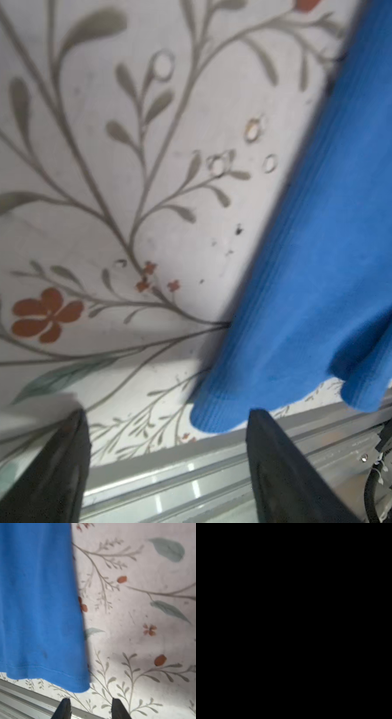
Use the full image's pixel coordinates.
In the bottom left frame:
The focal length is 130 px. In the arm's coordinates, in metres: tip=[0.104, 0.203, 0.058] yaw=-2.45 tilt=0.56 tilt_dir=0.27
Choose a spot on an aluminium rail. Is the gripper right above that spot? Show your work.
Aluminium rail: at (19, 700)
Spot straight below the gripper: (112, 675)
Gap right in the picture: about -0.168 m
Gap up in the picture: about -0.095 m
Picture right, in the arm's axes = (cos(yaw), sin(yaw)) = (cos(-2.45), sin(-2.45)) = (-0.770, -0.638)
Picture up, in the arm's axes = (-sin(yaw), cos(yaw)) = (0.638, -0.770)
Move = gap right * picture right + gap up * picture up = -0.168 * (-0.770, -0.638) + (-0.095) * (0.638, -0.770) = (0.069, 0.180) m
New position = tip + move = (0.104, 0.203) + (0.069, 0.180) = (0.173, 0.383) m
Distance to move = sqrt(0.069^2 + 0.180^2) = 0.193 m
Lined up (within 0.02 m)? 0.193 >= 0.02, so no
